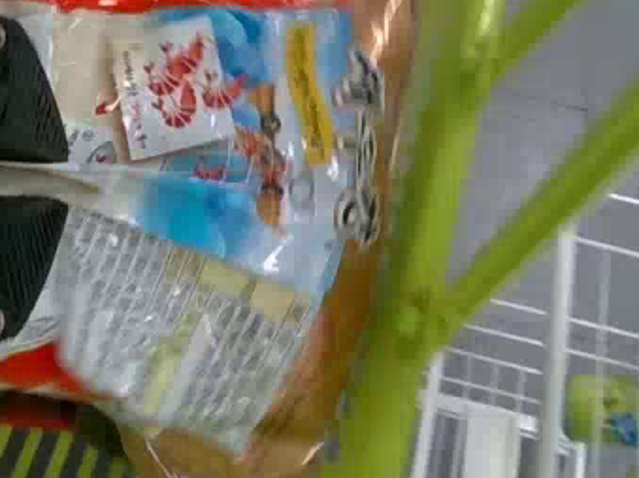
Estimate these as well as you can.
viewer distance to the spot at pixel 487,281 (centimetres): 17.7
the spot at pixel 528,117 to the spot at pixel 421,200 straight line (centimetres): 110.5
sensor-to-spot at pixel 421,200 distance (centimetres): 24.1
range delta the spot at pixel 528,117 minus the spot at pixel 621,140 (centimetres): 114.9
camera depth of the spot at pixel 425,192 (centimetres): 24.0
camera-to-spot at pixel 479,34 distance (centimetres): 23.8
